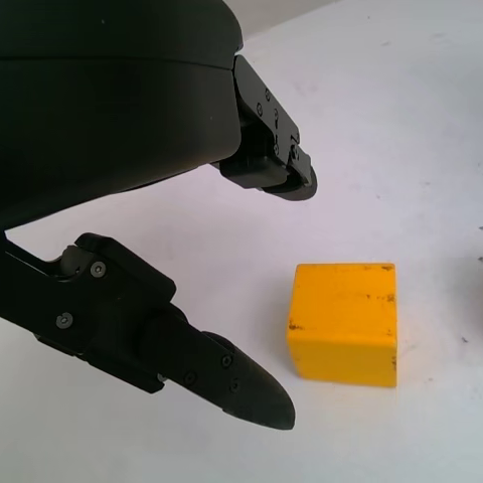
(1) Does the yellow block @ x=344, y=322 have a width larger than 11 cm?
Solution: no
